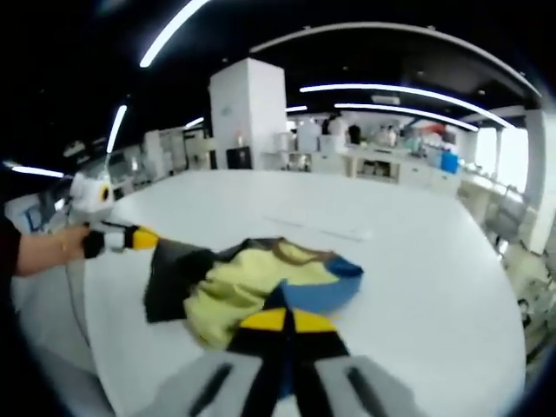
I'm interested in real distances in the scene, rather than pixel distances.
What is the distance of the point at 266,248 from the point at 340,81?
17.909ft

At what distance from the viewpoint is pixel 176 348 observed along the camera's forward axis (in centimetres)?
18.0

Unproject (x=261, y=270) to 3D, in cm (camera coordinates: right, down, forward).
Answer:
(-4.3, 8.2, 32.5)

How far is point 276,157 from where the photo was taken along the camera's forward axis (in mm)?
2976

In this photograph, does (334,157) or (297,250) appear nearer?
(297,250)

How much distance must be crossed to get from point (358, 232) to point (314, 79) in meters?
5.239

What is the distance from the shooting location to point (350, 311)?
0.236 meters

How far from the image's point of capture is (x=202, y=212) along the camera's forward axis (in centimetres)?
61.8

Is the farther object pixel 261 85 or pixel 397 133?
pixel 397 133

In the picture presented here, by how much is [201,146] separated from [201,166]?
0.693 metres

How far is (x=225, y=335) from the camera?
180 mm

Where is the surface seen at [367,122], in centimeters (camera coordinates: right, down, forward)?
(299.1, -374.5, 530.5)

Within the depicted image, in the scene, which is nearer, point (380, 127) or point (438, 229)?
point (438, 229)

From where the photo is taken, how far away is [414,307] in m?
0.214

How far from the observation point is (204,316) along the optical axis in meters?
0.190

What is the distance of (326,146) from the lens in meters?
2.218

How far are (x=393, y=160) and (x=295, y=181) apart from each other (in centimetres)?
171.9

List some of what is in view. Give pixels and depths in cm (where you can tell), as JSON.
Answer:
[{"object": "forearm", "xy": [39, 253]}, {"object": "white pillar", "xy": [247, 118], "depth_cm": 247.7}, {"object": "garment", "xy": [229, 291], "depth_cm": 21.7}]
